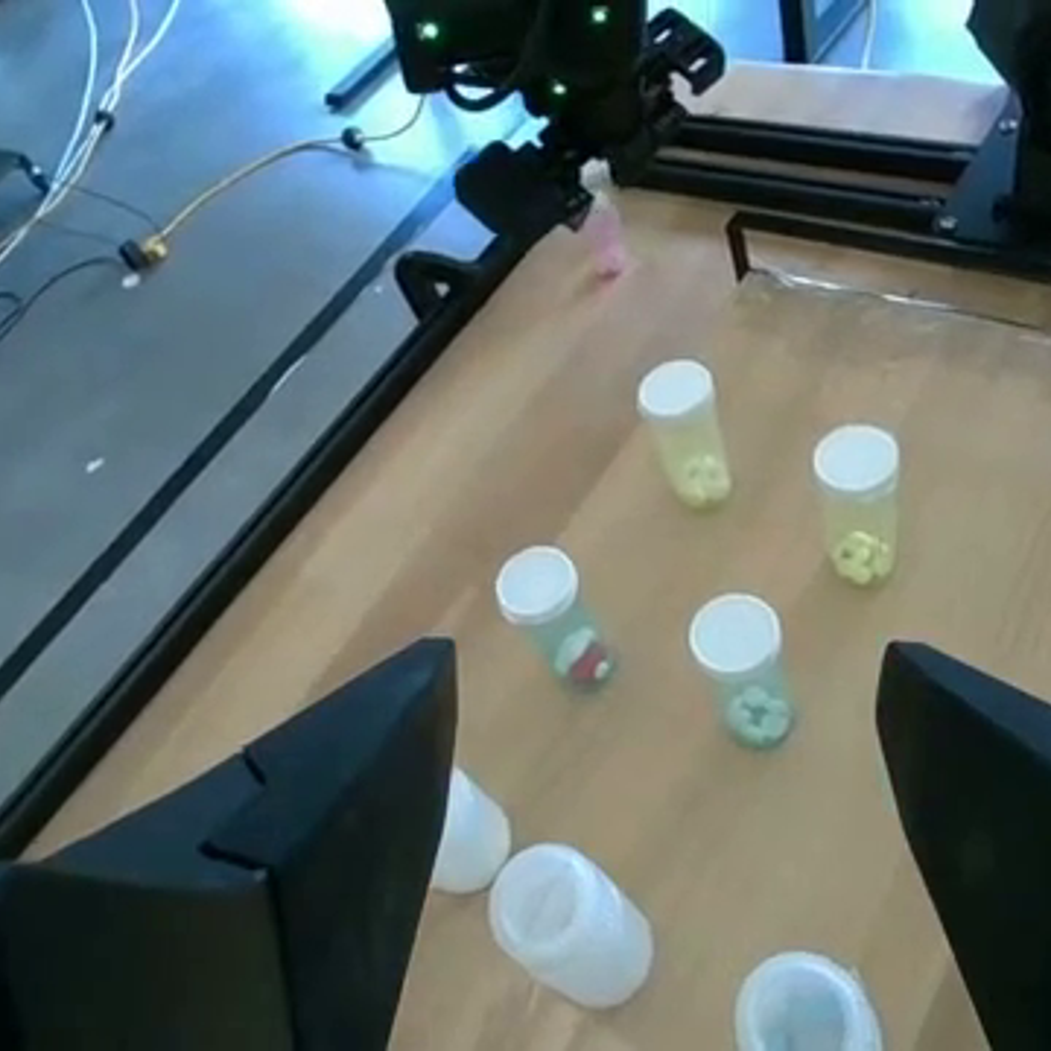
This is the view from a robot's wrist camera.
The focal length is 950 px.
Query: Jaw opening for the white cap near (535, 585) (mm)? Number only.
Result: 26
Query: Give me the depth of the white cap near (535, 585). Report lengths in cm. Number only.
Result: 30.6
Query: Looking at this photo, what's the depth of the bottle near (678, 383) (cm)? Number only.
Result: 33.8
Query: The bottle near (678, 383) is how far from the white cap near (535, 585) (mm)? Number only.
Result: 92
